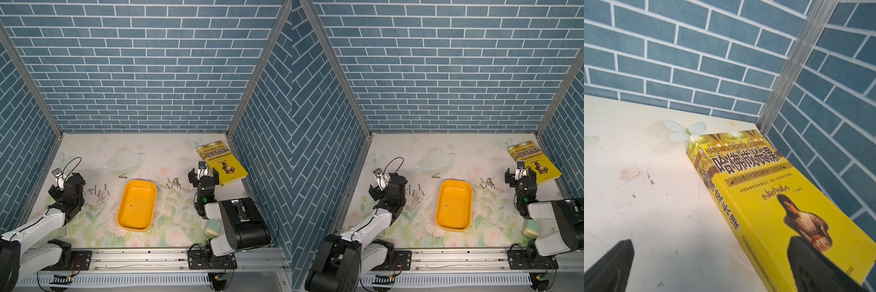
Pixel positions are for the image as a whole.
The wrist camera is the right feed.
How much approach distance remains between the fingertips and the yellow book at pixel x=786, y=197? Around 13.4 cm.
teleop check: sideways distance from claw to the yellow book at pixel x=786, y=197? Right 12.0 cm.
